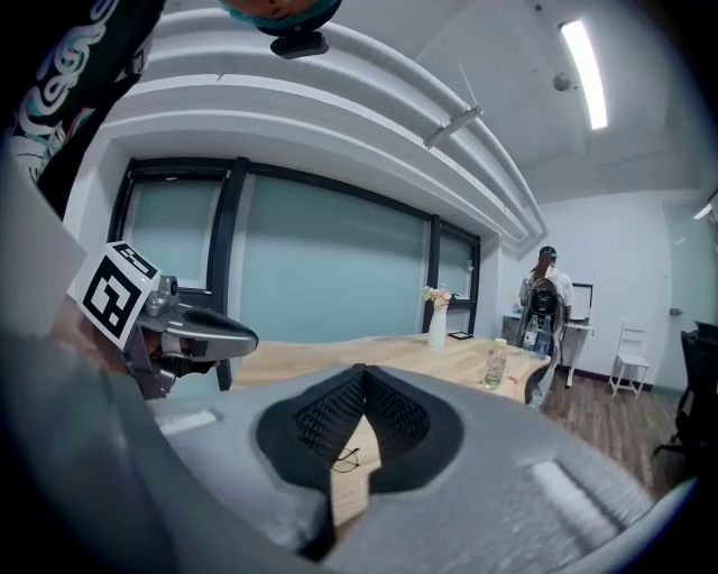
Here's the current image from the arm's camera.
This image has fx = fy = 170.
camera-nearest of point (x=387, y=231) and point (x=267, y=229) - Point (x=267, y=229)
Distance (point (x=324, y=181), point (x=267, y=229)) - 0.5 m
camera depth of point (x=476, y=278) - 2.0 m
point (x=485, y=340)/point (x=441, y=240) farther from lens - Point (x=441, y=240)
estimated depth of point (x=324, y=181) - 1.1 m
